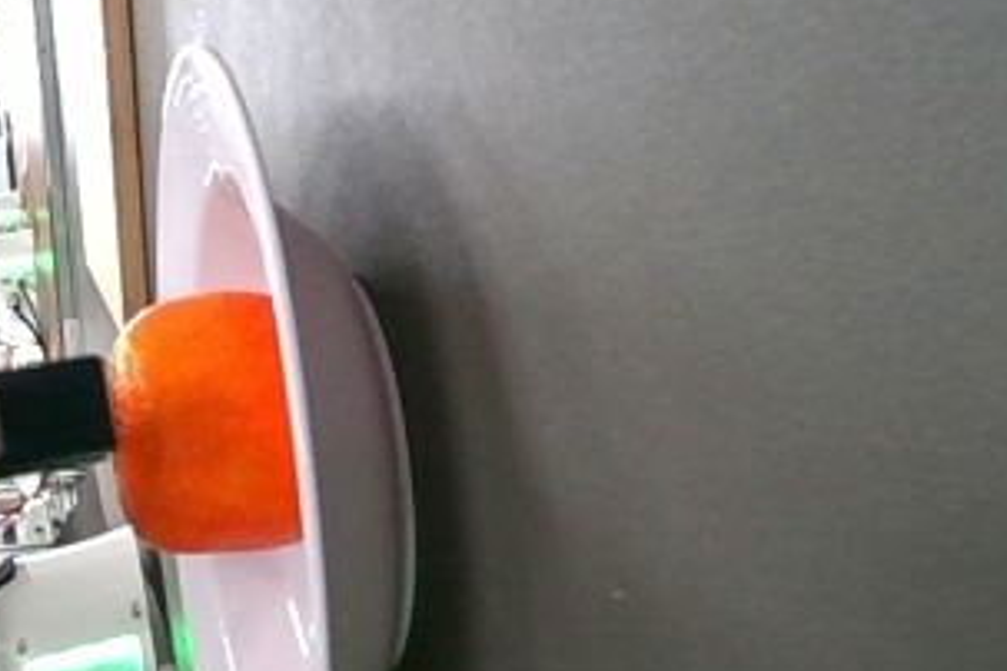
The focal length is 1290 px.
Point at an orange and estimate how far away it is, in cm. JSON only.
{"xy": [211, 426], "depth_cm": 27.9}
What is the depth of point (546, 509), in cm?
21.3
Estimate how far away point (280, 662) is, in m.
0.361
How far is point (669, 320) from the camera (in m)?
0.170
